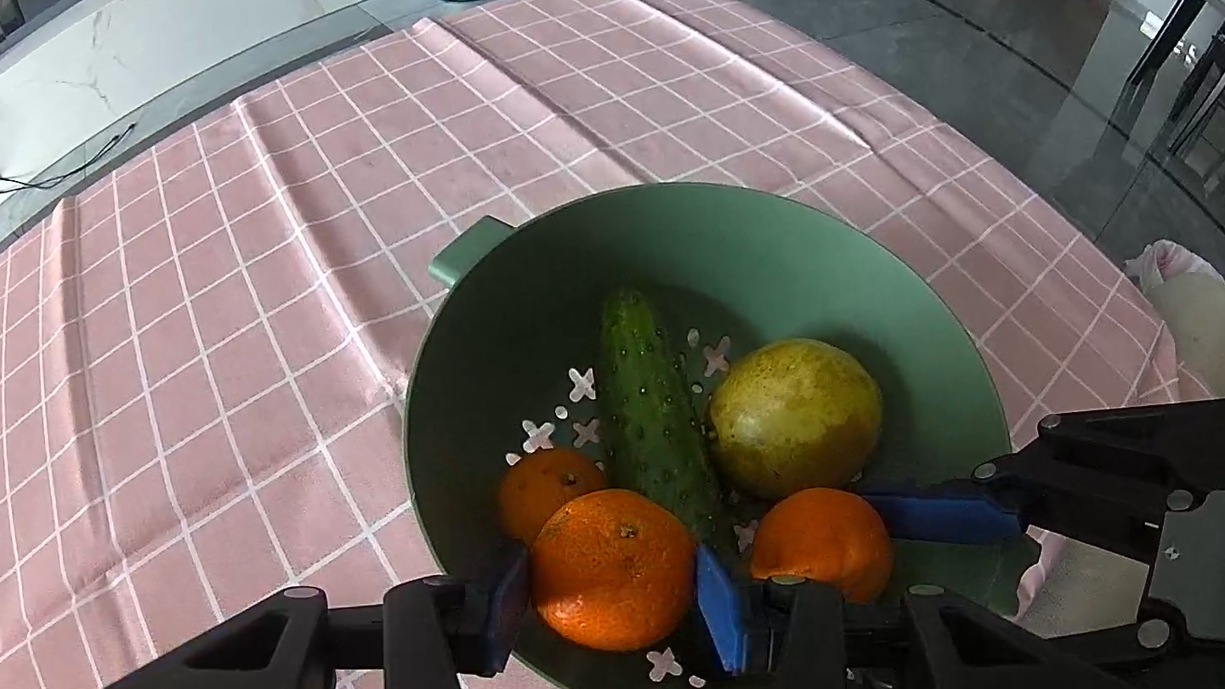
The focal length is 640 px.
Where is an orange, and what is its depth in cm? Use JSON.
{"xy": [614, 562], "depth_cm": 14.4}
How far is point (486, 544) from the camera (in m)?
0.198
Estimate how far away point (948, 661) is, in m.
0.069
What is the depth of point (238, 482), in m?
0.246
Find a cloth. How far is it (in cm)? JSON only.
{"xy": [174, 382], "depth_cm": 27.0}
